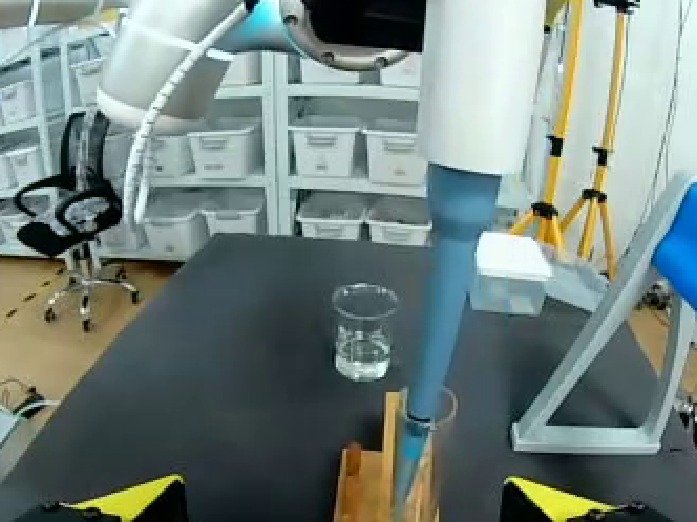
Nearer to camera: the tube at <418, 479>, or the surface at <164, 474>? Reply in plain English.
The tube at <418, 479> is closer.
Along the viewing direction, how far away is the surface at <99, 133>? Reply in plain English.
Roughly 1.70 m.
depth of the surface at <397, 175>
Reply in plain English.
Approximately 1.84 m.
What distance separates the surface at <244, 74> from the camera? Reply in plain English.
Close to 1.79 m.
What's the additional depth of the surface at <219, 246> compared with the surface at <118, 346>? Reply in plain English.
0.26 m more distance.
Range to the surface at <179, 252>? Reply in plain English.
2.17 m or so.
